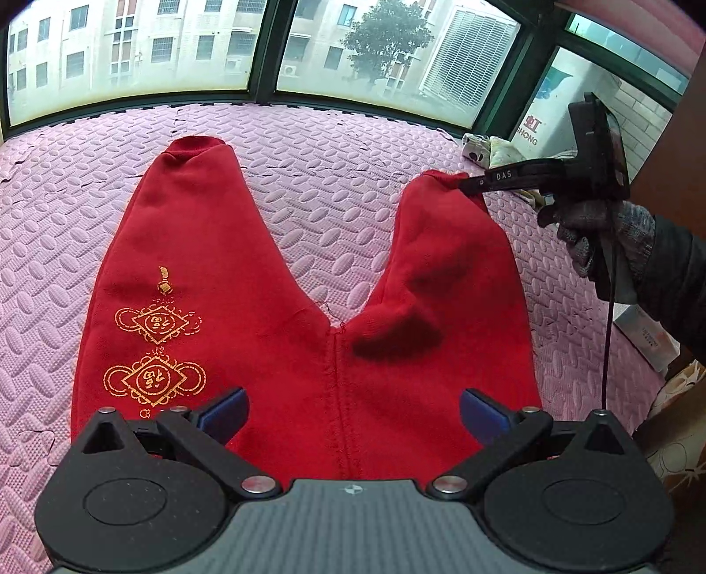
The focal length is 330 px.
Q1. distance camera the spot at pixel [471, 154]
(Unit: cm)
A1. Maybe 60 centimetres.

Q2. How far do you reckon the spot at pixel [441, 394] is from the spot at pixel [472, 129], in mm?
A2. Around 875 millimetres, point to point.

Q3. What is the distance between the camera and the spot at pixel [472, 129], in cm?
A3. 79 centimetres from the camera.

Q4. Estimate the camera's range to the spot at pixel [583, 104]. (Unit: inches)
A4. That's 7 inches.

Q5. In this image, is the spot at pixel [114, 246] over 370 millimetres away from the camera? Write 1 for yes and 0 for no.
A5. 0

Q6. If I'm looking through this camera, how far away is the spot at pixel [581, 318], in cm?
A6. It's roughly 35 centimetres from the lens.

